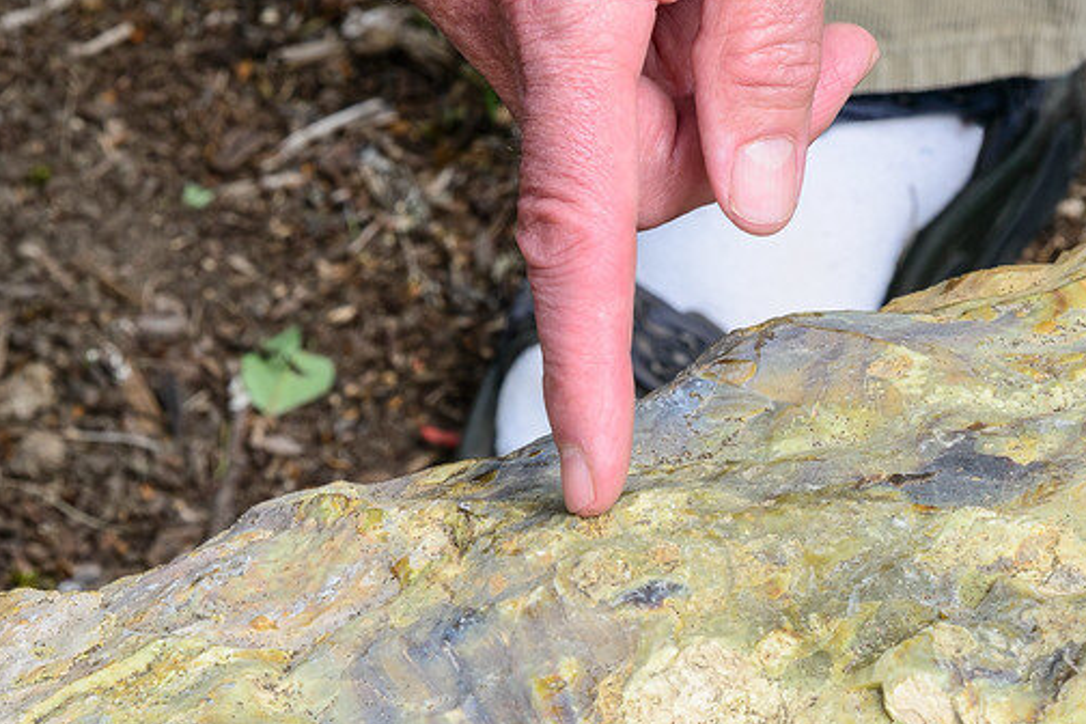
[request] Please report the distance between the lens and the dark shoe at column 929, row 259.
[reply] About 0.574 m.
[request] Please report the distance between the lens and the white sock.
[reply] About 0.554 m.
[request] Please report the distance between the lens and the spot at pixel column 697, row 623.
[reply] About 0.367 m.
